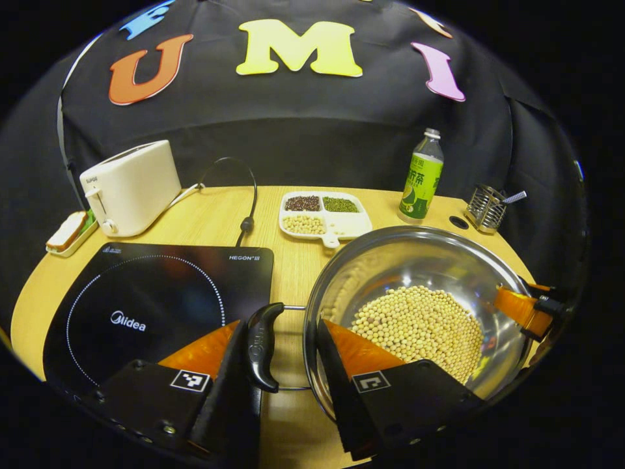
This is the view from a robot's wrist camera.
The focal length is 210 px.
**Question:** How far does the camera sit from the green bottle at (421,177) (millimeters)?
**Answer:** 307 mm

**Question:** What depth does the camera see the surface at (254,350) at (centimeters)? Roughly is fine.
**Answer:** 11 cm

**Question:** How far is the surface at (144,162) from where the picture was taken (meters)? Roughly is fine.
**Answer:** 0.26 m

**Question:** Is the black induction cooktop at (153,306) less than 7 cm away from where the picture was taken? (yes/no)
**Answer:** no

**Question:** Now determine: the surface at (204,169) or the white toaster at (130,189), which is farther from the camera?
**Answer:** the surface at (204,169)

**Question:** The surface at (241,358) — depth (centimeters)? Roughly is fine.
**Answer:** 10 cm

